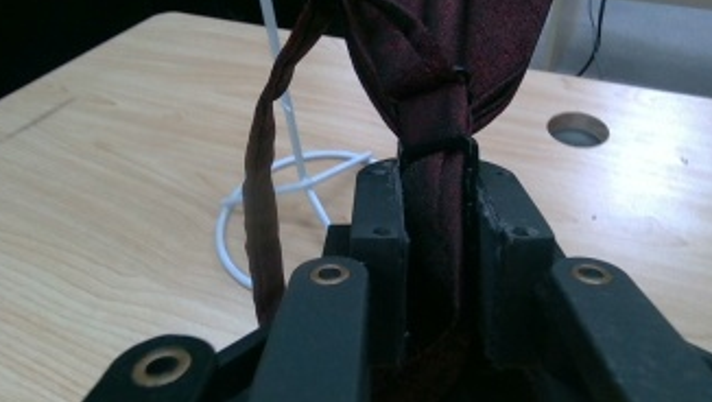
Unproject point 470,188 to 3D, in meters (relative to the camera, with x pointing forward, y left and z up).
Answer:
(0.094, -0.023, 0.002)

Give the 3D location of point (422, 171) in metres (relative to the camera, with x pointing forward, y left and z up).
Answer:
(0.094, -0.014, 0.006)

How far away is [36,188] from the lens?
399 millimetres

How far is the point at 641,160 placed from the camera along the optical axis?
34.2 cm

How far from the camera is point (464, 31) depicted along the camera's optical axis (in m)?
0.10

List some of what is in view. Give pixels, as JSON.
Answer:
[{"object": "white wire rack", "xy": [295, 136]}]

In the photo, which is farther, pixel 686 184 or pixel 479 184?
pixel 686 184

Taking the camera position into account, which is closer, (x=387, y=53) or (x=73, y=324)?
(x=387, y=53)

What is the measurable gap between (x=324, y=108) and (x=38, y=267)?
0.25m

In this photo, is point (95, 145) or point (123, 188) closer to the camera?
point (123, 188)

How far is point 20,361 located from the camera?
0.936 feet

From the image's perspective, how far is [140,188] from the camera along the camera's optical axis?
383 millimetres

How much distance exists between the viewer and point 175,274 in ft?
1.04

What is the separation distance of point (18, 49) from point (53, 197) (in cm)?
66.7

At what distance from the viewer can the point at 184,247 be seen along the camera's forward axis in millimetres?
331

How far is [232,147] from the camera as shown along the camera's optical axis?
0.41 metres

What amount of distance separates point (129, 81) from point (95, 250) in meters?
0.24

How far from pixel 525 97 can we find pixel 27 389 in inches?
16.06
